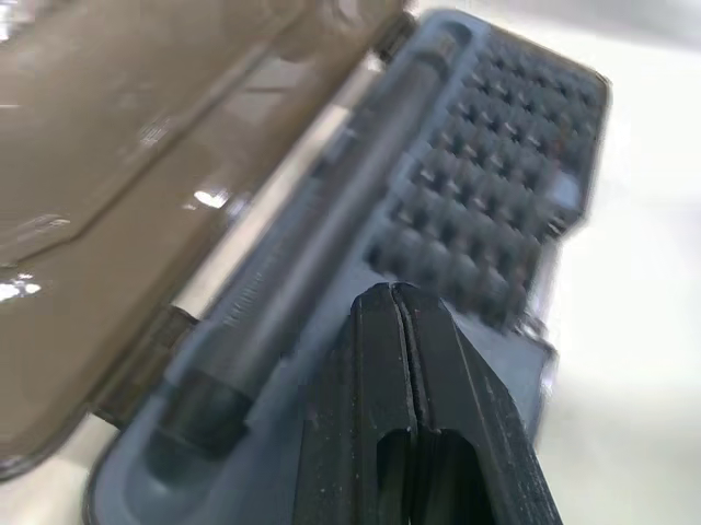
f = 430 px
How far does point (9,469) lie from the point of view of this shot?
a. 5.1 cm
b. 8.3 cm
b.
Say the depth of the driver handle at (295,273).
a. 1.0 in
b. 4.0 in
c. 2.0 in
b.
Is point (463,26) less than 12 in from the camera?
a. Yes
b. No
a.
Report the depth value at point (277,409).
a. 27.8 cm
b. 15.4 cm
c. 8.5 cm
c.
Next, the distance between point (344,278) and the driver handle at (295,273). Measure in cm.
1.3 cm
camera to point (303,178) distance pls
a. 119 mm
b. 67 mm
a.
